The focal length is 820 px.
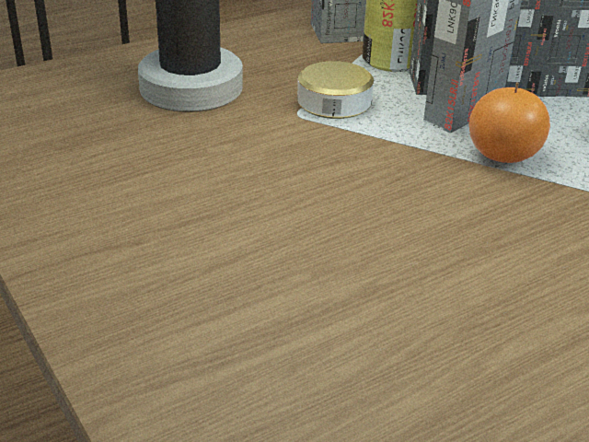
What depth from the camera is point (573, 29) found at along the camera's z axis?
0.919 metres

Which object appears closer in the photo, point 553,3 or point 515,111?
point 515,111

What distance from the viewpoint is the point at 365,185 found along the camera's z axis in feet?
2.612

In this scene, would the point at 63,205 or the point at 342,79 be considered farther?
the point at 342,79

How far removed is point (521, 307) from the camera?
2.143 feet

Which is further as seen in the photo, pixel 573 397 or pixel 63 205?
pixel 63 205

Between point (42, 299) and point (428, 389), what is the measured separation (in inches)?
12.03

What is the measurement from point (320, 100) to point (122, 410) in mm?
455

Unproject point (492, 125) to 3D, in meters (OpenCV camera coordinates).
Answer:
(0.191, -0.092, 0.797)

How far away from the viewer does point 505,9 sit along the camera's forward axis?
2.808ft

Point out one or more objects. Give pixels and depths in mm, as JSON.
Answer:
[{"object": "can", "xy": [335, 89], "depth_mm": 888}]

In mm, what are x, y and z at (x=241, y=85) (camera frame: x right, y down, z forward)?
(-61, -158, 948)

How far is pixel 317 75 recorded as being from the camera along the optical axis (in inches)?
36.07

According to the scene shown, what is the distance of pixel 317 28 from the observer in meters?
1.095

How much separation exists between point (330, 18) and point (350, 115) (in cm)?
22.1

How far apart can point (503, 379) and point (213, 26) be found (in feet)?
1.670

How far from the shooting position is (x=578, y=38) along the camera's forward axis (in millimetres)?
926

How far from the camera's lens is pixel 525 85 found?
0.957m
